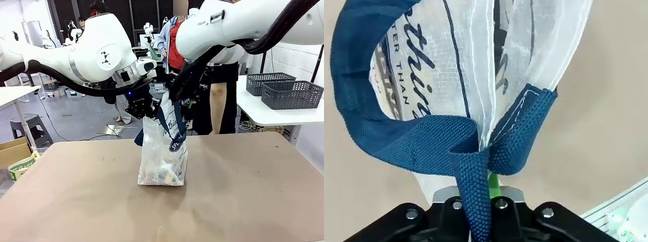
Along the camera's viewing axis, the navy strap handle located at (478, 205) is 10.9 cm out.
The estimated distance from the navy strap handle located at (478, 205) to the surface at (631, 166) is 48.8 cm.
From the camera's viewpoint, the closer of the surface at (328, 21) and the surface at (585, 49) is the surface at (328, 21).
Measured in 3D, the distance from the surface at (600, 201) to the surface at (566, 20) is 45.1 cm.
The straight-line distance between the surface at (488, 121) and the surface at (328, 21) is 29.7 cm.
